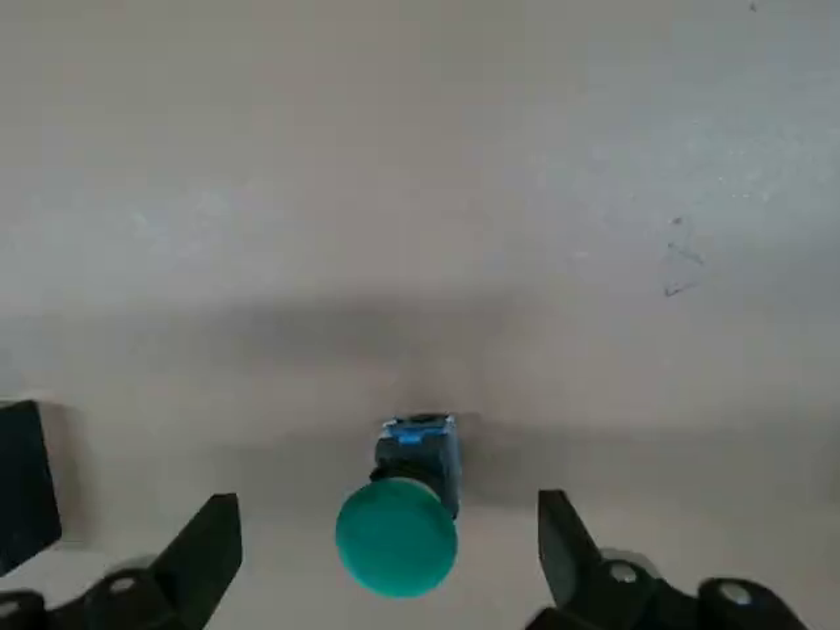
How far away from the viewer does the black open-sided block at (30, 524) sit?
(1) 0.250 m
(2) 0.519 m
(3) 0.121 m
(1) 0.250 m
From fingertips to the green button at (395, 530), what's the distance?
0.012 m
what's the side-to-side gap from the fingers to the black open-sided block at (30, 524)
(1) 0.185 m to the right
(2) 0.185 m to the left
(2) 0.185 m to the left
Please report the up or down distance, in the wrist camera image, between the gripper's pointing line and the black open-sided block at (30, 524).
(1) 0.059 m up
(2) 0.059 m down
(2) 0.059 m down
